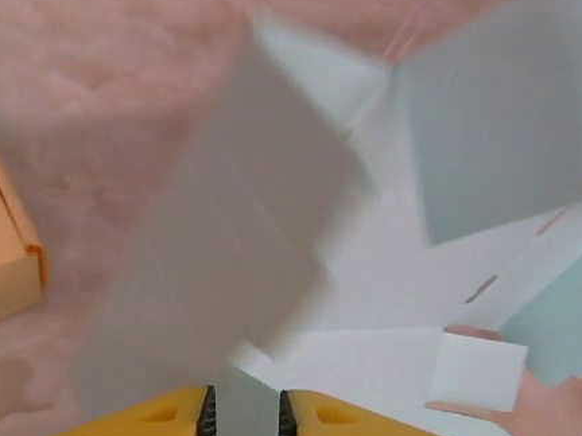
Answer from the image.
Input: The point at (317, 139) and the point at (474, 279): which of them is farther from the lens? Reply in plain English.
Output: The point at (474, 279) is further.
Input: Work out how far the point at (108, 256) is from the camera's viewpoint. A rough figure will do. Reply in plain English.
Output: Looks like 0.25 m.
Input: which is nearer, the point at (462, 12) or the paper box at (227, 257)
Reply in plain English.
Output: The paper box at (227, 257) is nearer.
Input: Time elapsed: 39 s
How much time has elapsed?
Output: 39 seconds
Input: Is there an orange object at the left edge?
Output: Yes, part of an orange, box-like object is visible at the left edge.
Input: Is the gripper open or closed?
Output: The gripper looks nearly closed, with just a narrow gap between its dark tips.
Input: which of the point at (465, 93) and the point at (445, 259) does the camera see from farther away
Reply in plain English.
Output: The point at (445, 259) is the farther one.
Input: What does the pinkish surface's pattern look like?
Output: It has a mottled pattern of uneven lighter and darker pink patches.
